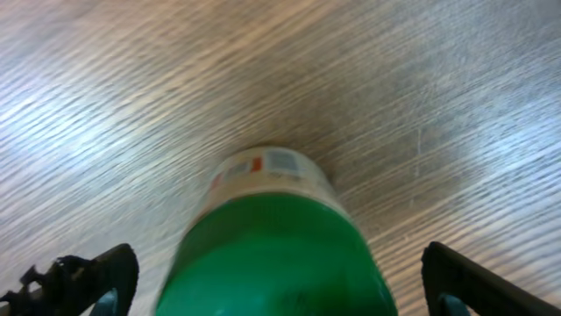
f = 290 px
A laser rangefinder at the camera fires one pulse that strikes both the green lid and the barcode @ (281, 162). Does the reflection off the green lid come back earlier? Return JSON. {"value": "yes"}
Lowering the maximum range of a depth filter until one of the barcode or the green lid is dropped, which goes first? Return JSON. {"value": "the barcode"}
